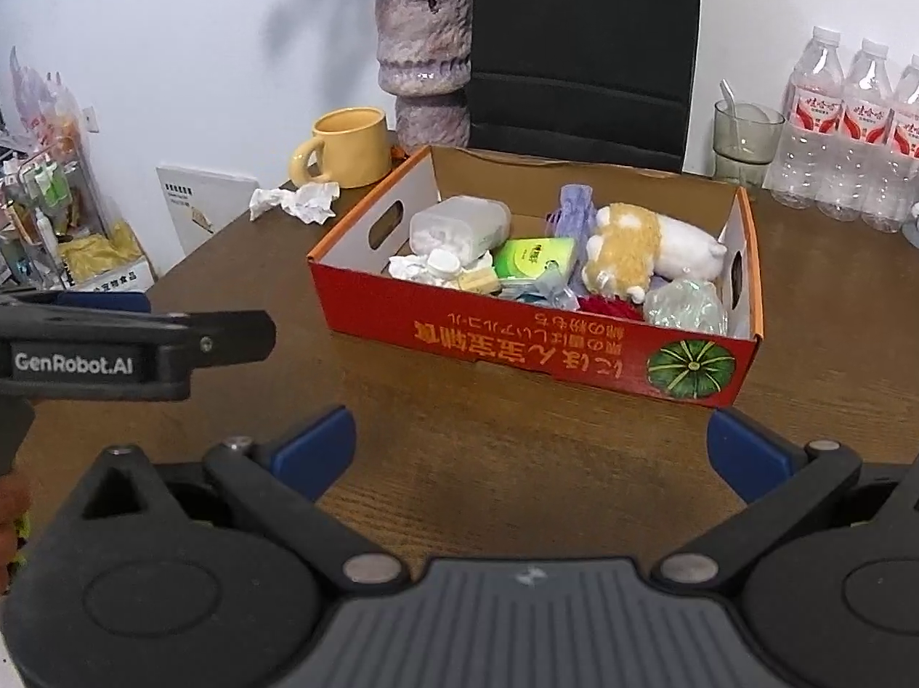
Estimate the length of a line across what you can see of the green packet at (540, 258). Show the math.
Physical span ≈ 7.1 cm
Edges: (493, 261), (572, 257)
Span in pixels = √((572 − 493)² + (261 − 257)²) = 79 px
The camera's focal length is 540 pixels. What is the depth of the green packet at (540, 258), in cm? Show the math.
Depth = focal length × physical span ÷ span in pixels = 540 × 7.1 ÷ 79 = 48.5 cm
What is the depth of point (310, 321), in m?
0.439
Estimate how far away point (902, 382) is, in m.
0.378
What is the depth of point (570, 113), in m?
0.590
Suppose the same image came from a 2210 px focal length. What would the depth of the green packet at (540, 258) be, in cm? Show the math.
Depth = focal length × physical span ÷ span in pixels = 2210 × 7.1 ÷ 79 = 198.6 cm
